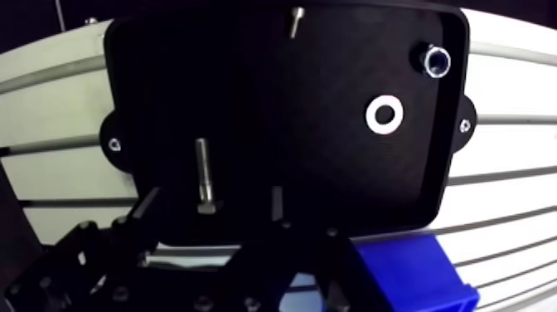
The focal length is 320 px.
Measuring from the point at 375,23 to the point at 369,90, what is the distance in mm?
39

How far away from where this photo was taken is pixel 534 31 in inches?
6.08

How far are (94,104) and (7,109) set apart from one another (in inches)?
3.28

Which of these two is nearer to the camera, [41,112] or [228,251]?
[41,112]

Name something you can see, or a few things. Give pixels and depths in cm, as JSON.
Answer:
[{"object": "bin", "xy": [414, 273], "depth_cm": 19.9}]

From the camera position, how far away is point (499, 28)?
15.6 centimetres

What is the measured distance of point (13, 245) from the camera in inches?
9.14

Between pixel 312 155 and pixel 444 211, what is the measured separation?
124 mm

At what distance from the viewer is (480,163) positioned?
204 mm

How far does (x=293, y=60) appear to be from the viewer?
16.4 cm

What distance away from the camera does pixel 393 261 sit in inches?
8.38

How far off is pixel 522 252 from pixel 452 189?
169mm

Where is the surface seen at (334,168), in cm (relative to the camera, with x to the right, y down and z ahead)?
(3.7, 0.2, 19.6)

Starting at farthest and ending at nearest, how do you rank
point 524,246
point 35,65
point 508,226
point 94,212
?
point 524,246 > point 508,226 > point 94,212 > point 35,65

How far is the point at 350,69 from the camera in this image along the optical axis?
0.545 ft

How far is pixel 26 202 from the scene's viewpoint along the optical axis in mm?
213

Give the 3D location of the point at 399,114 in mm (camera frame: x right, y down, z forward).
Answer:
(73, -30, 177)

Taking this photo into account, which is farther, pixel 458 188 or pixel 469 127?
pixel 458 188
